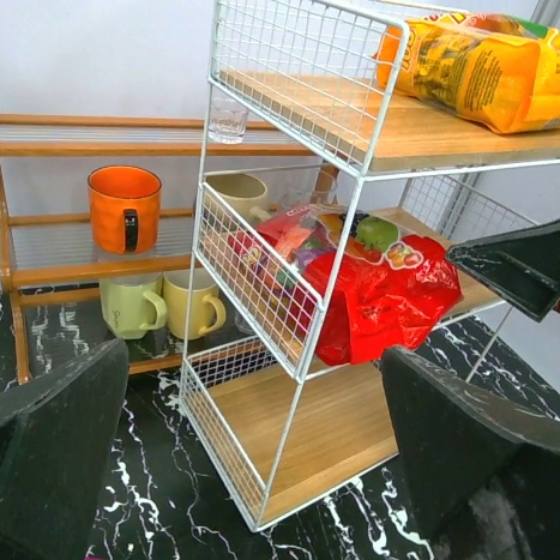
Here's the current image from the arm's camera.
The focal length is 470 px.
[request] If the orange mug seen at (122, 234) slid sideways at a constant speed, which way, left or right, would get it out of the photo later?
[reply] right
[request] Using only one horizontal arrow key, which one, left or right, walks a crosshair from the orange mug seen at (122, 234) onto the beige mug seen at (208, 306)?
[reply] right
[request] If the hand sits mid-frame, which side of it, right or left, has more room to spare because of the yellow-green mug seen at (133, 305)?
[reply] right
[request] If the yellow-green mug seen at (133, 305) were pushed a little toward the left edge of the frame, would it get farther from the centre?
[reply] yes
